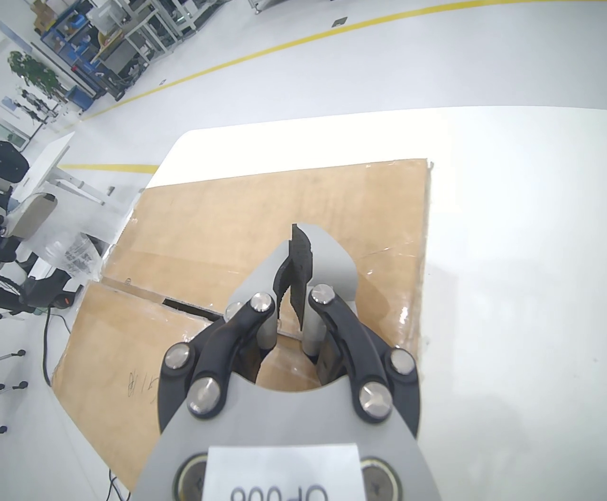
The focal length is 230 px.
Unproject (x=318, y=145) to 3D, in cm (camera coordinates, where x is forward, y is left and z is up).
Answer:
(41.0, -4.6, 17.9)

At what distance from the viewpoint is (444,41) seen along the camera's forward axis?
1.205m

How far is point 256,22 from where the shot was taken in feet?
8.505

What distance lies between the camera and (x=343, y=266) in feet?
0.313

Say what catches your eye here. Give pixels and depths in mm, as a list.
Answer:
- box (213, 224): 197 mm

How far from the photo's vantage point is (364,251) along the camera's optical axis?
0.128 m

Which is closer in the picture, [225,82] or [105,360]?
[105,360]

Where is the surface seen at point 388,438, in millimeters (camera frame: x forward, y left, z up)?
(51, -23, -46)

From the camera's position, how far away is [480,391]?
192 millimetres

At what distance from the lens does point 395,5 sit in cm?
155.4

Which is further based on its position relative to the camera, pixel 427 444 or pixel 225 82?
pixel 225 82

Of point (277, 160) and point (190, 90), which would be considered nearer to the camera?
point (277, 160)

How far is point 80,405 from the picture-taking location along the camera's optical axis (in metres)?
0.177

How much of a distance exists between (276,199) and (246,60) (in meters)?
2.816

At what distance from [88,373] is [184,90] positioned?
3.322 meters

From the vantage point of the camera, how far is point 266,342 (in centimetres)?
8.8

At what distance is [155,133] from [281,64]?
157.1 centimetres

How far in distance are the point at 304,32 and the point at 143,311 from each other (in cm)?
269.4
